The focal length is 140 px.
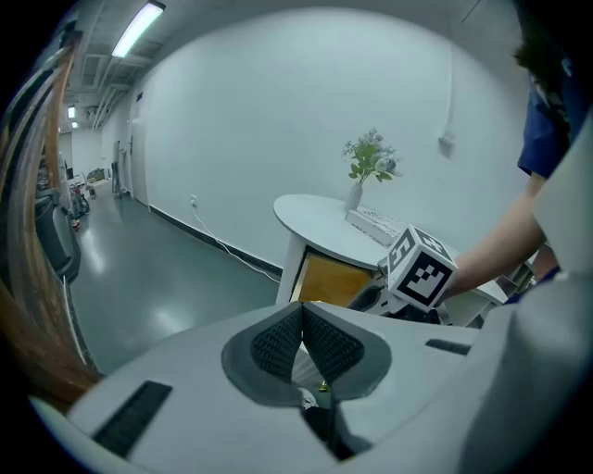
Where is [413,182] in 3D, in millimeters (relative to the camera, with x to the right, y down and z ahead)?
(684, -307, 672)

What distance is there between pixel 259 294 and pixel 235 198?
30.30 inches

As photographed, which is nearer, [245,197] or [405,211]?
[405,211]

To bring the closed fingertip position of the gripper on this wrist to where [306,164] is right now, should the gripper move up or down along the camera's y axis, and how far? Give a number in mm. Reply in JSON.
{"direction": "up", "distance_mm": 486}

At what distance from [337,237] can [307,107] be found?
86.0 cm

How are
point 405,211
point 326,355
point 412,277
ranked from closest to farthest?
point 326,355 → point 412,277 → point 405,211

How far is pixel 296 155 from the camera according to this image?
0.81 metres

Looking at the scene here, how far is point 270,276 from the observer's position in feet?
3.76

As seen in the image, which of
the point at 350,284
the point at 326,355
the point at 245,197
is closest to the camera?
the point at 326,355

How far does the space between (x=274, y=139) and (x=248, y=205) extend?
511 mm

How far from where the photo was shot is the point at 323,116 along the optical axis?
0.68m

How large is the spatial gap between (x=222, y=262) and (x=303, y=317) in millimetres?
1289

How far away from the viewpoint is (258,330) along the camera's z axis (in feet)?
0.20

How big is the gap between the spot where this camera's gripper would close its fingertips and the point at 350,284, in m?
0.42

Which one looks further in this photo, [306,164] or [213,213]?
[213,213]

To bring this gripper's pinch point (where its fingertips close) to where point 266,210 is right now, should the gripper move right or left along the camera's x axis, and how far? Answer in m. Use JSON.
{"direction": "left", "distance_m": 0.248}

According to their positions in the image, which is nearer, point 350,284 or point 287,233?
point 350,284

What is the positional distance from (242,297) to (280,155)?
40.49 inches

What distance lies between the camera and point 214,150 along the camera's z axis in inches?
36.66

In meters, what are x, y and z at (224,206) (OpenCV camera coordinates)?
(-0.629, -0.229, 1.086)

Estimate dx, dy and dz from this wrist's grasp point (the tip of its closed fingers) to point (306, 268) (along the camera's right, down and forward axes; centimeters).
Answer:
(1.2, 4.7, 28.2)

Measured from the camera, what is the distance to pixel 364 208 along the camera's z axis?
74.1 centimetres

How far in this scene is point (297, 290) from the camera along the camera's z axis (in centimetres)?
32.4

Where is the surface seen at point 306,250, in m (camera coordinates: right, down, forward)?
(0.022, 0.053, 0.446)

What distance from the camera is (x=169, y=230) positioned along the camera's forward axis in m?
1.30

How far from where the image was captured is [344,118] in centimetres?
65.7

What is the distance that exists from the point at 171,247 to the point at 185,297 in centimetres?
65.3
